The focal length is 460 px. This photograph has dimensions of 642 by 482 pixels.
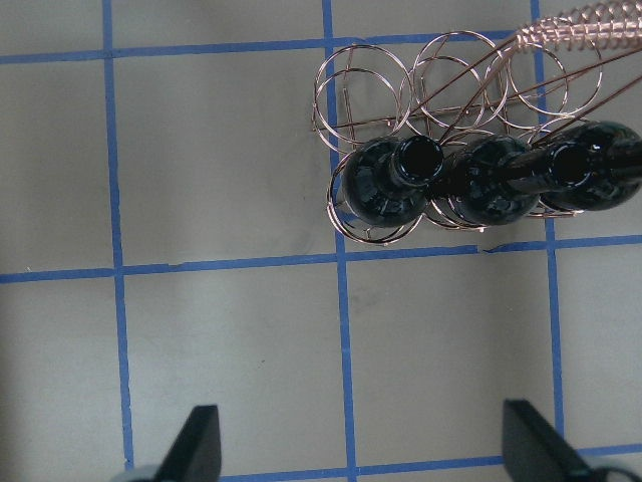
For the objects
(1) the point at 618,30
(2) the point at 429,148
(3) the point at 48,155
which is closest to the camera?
(1) the point at 618,30

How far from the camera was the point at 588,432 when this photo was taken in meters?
0.52

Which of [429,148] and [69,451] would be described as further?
[69,451]

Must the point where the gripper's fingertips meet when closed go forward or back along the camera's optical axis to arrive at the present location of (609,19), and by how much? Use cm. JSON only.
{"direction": "forward", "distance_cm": 3.8}

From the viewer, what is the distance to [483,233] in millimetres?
520

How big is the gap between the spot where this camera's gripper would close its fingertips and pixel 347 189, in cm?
22.1

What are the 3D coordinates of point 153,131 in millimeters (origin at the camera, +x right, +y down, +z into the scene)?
(-190, -117, 508)

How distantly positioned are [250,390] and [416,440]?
0.637 feet

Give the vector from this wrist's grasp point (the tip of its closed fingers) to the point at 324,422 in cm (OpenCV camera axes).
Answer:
(-1.4, 14.5, 35.5)

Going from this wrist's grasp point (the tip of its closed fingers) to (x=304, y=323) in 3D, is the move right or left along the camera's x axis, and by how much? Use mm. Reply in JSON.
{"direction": "left", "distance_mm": 36}

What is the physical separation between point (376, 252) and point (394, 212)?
0.17 meters

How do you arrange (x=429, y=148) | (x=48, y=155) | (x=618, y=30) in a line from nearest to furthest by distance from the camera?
(x=618, y=30)
(x=429, y=148)
(x=48, y=155)

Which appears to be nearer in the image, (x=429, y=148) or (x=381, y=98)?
(x=429, y=148)

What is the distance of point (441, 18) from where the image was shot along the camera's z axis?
1.703 feet

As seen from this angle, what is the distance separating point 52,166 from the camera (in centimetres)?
50.5

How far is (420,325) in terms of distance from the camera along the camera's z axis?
51.8 cm

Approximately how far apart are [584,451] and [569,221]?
262mm

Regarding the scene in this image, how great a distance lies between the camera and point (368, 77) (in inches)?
20.33

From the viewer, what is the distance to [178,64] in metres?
0.51

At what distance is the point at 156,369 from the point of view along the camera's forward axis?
0.51 meters

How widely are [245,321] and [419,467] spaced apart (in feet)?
0.83

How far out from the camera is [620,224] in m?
0.53

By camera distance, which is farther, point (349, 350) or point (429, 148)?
point (349, 350)

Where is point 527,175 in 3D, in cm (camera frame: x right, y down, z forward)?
(12.8, -4.0, 29.7)

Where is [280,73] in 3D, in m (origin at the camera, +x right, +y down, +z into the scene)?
(-0.052, -0.181, 0.513)

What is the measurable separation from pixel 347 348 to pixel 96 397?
0.918 feet

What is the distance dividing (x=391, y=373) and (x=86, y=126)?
1.418 feet
